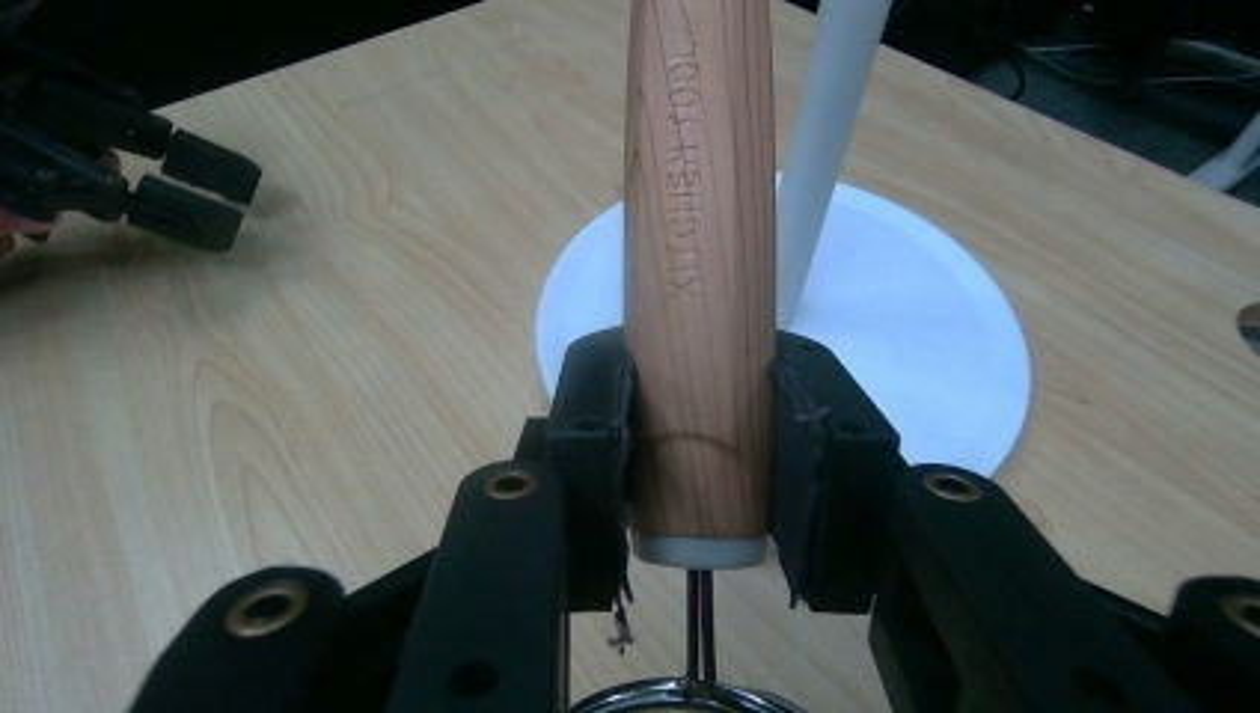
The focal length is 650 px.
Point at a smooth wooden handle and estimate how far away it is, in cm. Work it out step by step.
Location: (702, 93)
Edge pixels: (628, 270), (774, 270)
Size in pixels = 774 - 628 = 146 px
Real size ≈ 2.1 cm
Depth = focal length × real size / size in pixels = 650 × 2.1 / 146 = 9.3 cm
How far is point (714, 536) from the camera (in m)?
0.090
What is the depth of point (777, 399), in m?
0.091
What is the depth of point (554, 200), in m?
0.359
